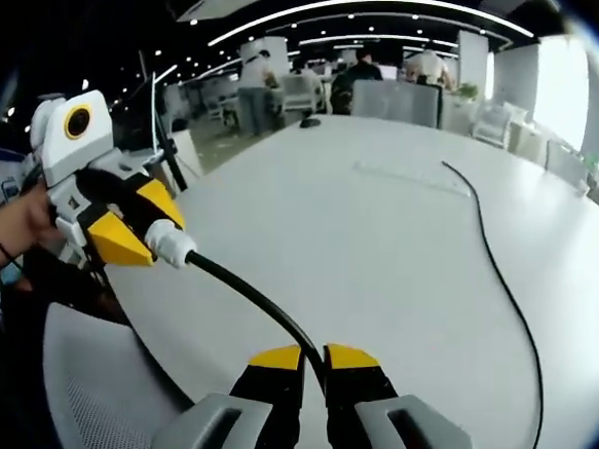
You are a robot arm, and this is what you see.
Q: From this vantage point, how far off is the surface at (238, 337)? Use a full sentence.
A: The z-distance from the camera to the surface at (238, 337) is 24.1 centimetres.
Q: Which has more distance from the camera: the white cap at (171, 244) or the surface at (422, 154)? Use a full sentence.
A: Of the surface at (422, 154) and the white cap at (171, 244), the one with the larger depth is the surface at (422, 154).
Q: How far away does the surface at (182, 403) sit from the point where this was shot? Answer in a sentence.
A: The camera's distance to the surface at (182, 403) comes out to 17.3 centimetres.
